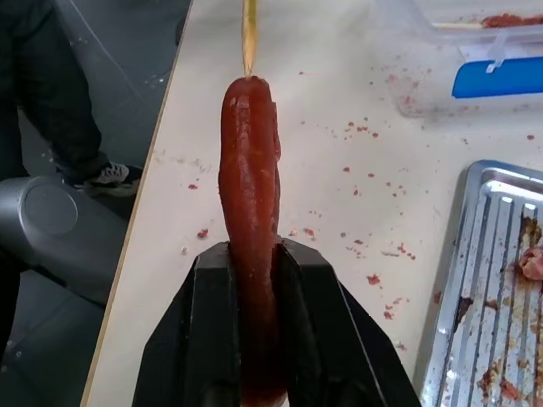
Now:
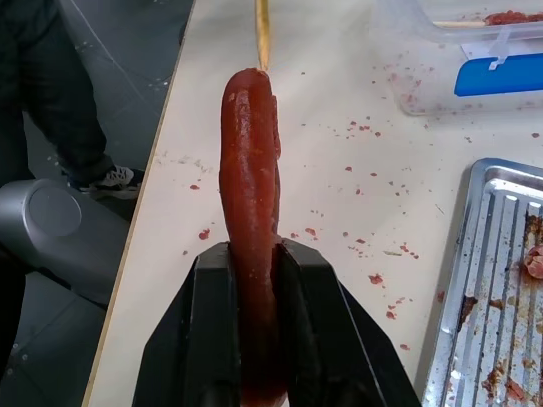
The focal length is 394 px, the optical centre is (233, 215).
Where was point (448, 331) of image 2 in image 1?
[444, 332]
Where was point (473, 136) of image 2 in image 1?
[470, 138]
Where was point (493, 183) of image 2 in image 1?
[489, 185]
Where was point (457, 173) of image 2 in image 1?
[454, 175]
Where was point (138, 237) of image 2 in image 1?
[136, 236]
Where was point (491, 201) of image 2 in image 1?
[487, 203]
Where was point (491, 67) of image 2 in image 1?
[488, 70]
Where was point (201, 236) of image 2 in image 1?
[200, 235]
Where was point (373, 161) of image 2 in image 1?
[371, 162]
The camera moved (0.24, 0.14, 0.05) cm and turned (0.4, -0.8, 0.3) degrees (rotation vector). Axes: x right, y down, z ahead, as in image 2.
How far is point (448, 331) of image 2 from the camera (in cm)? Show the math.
Match in image 1: (444, 332)
Lens distortion: small
Corrected for the turn = (444, 332) rotated by (-0.4, 0.8, -0.3) degrees = (452, 335)
Shift in x = 452 - 448 = 4 px, too small to triangulate
Depth by eye ≈ 18.6 cm
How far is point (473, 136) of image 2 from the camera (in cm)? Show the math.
Match in image 1: (470, 138)
Lens distortion: small
Corrected for the turn = (470, 138) rotated by (-0.4, 0.8, -0.3) degrees = (477, 139)
Shift in x = 477 - 473 = 4 px, too small to triangulate
Depth by eye ≈ 25.8 cm
